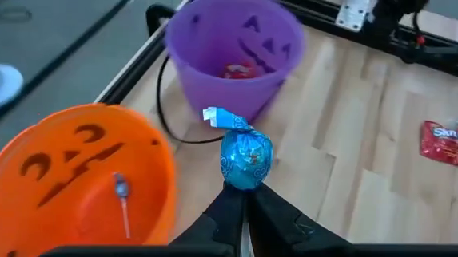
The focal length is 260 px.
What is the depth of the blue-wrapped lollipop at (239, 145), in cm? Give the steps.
Physical size ≈ 2.0 cm
Edge pixels: (220, 152), (267, 136)
Size in pixels = √((267 − 220)² + (152 − 136)²) = 50 px
Distance from the camera = focal length × physical size / size in pixels = 260 × 2.0 / 50 = 10.4 cm
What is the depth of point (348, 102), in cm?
45.9
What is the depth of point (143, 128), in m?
0.276
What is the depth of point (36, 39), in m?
1.669
